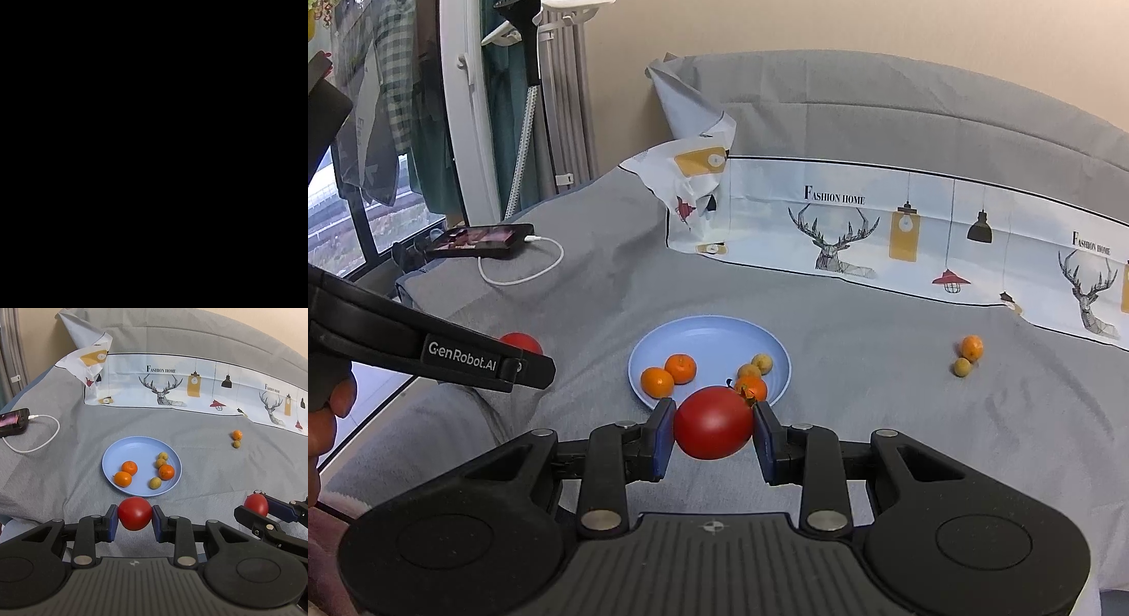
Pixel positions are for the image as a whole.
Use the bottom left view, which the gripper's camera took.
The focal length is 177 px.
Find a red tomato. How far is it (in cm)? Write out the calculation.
Pixel: (135, 513)
Edges: (128, 498), (142, 529)
Span in pixels = √((142 − 128)² + (529 − 498)²) = 34 px
True span ≈ 2.8 cm
Depth = focal length × true span / span in pixels = 177 × 2.8 / 34 = 14.6 cm
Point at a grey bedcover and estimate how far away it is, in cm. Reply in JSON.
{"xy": [46, 474], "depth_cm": 33.3}
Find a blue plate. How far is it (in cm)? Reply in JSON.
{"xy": [141, 445], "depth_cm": 49.4}
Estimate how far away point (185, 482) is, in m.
0.429
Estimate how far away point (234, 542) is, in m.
0.074
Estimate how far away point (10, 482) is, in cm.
23.2
